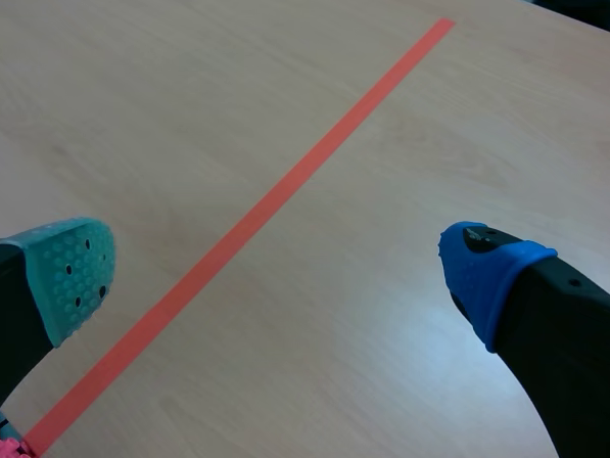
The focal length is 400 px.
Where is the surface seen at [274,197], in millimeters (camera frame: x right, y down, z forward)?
(-29, -29, 376)

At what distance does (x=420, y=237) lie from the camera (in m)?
0.35

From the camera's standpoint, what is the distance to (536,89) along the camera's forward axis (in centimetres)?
43.4

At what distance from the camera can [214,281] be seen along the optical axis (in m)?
0.34

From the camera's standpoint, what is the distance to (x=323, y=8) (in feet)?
1.67

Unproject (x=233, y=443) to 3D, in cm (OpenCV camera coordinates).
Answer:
(-5.0, 15.1, 28.1)

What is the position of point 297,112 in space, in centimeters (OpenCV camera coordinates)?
(-0.8, -12.3, 42.5)

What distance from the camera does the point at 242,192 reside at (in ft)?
1.24

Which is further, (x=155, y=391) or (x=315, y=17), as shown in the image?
(x=315, y=17)

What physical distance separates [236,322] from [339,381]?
3.65 inches

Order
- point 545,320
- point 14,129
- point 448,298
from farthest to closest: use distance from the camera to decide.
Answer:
point 14,129
point 448,298
point 545,320

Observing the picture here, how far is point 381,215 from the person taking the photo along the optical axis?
0.36 meters

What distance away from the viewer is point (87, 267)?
0.10 m

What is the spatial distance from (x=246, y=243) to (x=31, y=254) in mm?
271

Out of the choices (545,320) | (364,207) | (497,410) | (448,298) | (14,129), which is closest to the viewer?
(545,320)

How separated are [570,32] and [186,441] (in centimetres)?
60.3

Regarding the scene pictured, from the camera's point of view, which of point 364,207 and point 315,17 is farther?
point 315,17

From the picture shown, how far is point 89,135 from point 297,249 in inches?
10.10

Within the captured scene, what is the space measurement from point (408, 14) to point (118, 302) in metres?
0.47

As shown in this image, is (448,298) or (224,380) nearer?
(224,380)

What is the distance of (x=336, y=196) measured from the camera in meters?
0.38

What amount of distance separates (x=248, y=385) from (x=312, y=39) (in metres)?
0.40

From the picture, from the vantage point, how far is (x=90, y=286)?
0.10 m
